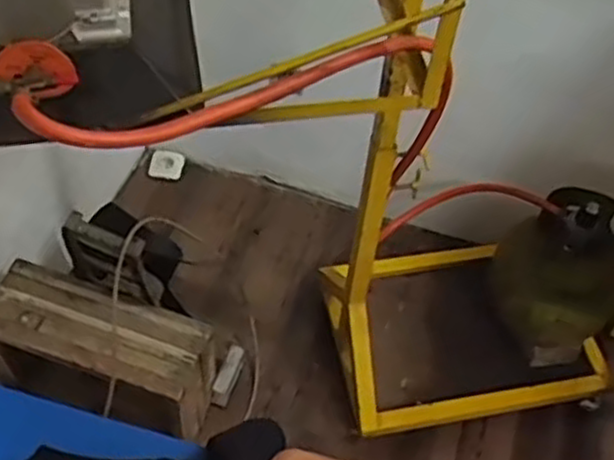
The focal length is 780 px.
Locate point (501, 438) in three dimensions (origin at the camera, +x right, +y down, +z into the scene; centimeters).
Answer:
(41.9, 44.9, 166.7)

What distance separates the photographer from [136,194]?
194.7cm

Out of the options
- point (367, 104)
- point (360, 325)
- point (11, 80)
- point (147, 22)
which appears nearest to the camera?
point (11, 80)

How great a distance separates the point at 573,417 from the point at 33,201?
1216mm

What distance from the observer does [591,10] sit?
1332 millimetres

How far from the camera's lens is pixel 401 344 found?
1.648 metres

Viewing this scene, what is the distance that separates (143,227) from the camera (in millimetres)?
1520

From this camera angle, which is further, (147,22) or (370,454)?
(370,454)

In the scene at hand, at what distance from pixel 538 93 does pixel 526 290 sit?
0.386m

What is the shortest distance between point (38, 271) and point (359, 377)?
2.107ft

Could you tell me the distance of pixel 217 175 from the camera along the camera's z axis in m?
2.010

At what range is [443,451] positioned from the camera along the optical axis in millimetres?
1651

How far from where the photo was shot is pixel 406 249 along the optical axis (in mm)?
1879

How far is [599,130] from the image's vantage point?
1.621 m

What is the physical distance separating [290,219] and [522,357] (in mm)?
710

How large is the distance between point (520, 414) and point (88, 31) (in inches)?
48.41

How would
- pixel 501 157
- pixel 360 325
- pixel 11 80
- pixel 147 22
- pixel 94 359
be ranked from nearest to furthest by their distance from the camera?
pixel 11 80 → pixel 147 22 → pixel 94 359 → pixel 360 325 → pixel 501 157

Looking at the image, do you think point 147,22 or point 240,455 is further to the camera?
point 147,22

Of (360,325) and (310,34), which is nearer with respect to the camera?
(310,34)

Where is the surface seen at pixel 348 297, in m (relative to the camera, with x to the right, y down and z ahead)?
(0.081, 0.132, 1.515)

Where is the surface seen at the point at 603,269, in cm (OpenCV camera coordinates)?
(56.9, 7.6, 149.7)

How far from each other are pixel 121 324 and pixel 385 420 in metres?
0.551

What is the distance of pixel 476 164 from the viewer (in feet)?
5.662
